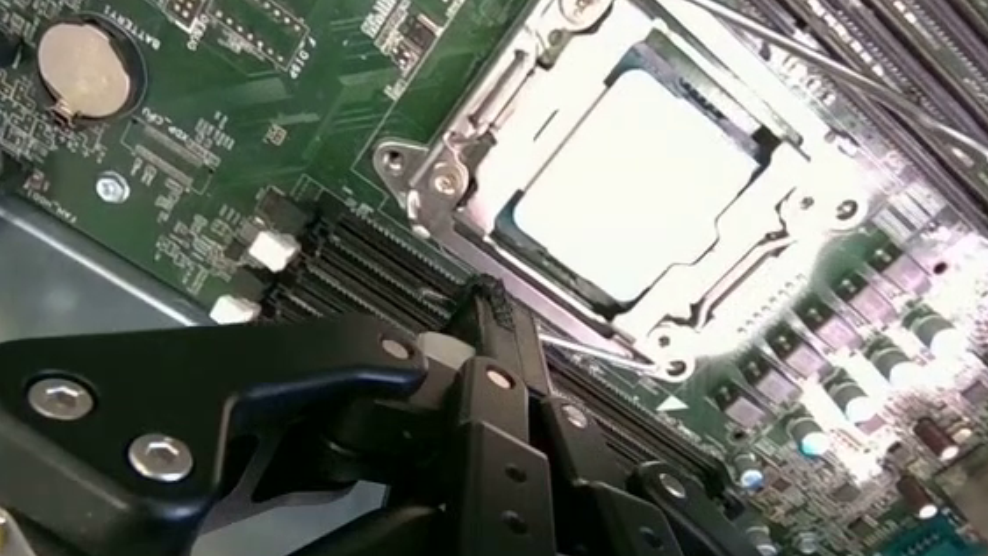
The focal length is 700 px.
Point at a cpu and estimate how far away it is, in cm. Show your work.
Pixel: (636, 192)
Edges: (574, 272), (702, 114)
Apparent size = sqrt((702 - 574)^2 + (272 - 114)^2) = 203 px
Physical size ≈ 4.4 cm
Depth = focal length * physical size / apparent size = 700 * 4.4 / 203 = 15.2 cm
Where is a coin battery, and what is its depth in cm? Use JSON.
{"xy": [79, 67], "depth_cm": 15.1}
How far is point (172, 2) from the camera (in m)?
0.149
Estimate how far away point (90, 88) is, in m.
0.154
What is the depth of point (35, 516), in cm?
7.2
